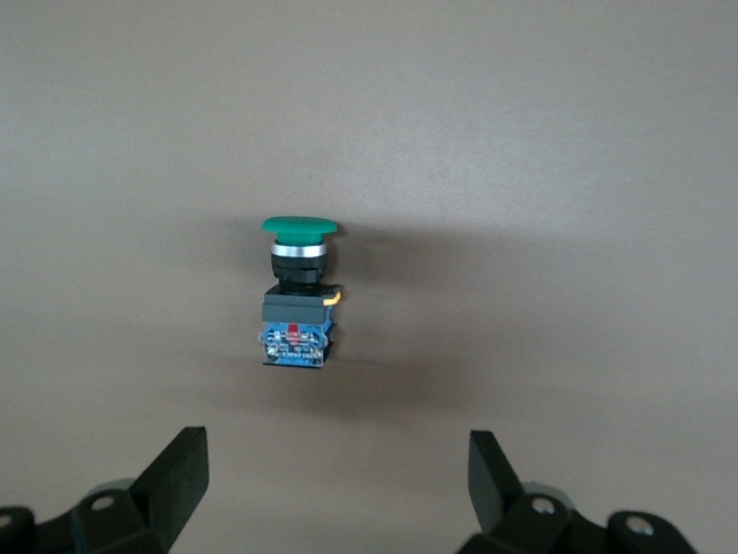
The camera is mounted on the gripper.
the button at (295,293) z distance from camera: 234 millimeters.
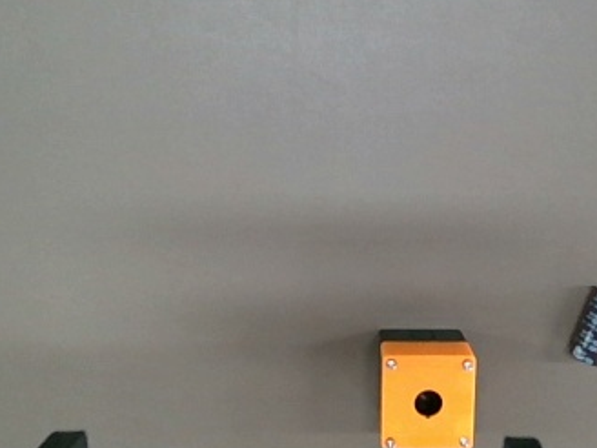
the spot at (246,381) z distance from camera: 617 millimeters.
